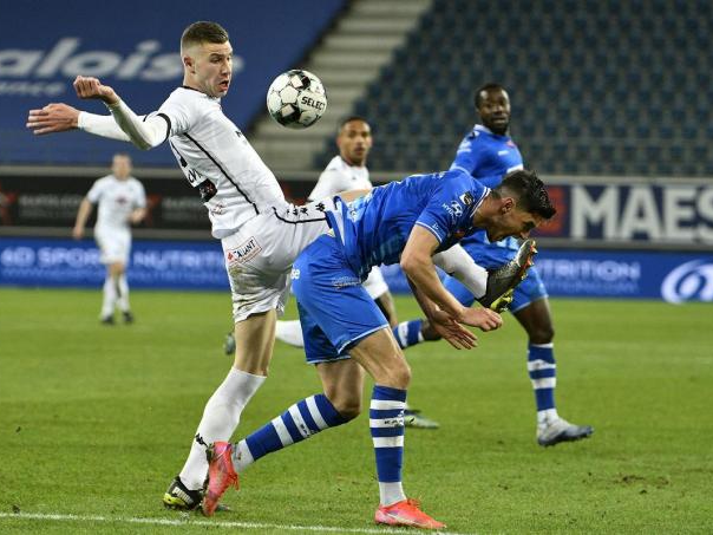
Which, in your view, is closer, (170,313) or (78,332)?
(78,332)

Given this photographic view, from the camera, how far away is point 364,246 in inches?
496

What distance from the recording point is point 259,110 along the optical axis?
210 feet

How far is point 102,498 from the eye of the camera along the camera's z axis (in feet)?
44.2

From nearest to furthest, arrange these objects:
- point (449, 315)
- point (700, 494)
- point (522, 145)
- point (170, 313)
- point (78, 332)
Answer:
point (449, 315) < point (700, 494) < point (78, 332) < point (170, 313) < point (522, 145)

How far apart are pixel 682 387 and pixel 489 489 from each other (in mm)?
10423

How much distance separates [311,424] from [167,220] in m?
38.5

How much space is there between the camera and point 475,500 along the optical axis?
13.9 metres

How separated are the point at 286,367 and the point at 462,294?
8.71 metres

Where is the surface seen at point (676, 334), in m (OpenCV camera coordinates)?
(4.26, 0.89, 35.52)

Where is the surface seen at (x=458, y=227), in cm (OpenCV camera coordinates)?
(47, -18, 1217)

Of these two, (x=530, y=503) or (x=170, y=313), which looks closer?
(x=530, y=503)

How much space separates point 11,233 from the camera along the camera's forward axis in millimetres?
51974

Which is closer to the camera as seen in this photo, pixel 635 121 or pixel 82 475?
pixel 82 475

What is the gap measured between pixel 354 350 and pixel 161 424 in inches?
285

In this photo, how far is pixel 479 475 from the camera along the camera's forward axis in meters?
15.6

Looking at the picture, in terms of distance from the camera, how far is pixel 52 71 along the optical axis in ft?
218

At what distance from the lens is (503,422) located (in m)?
20.4

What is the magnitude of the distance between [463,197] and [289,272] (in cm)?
153

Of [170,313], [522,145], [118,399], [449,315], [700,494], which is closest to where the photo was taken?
[449,315]

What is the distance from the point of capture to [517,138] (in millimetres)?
57233

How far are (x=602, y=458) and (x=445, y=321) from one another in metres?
4.93

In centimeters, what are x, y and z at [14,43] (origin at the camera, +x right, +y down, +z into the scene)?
(-861, -565, 6728)
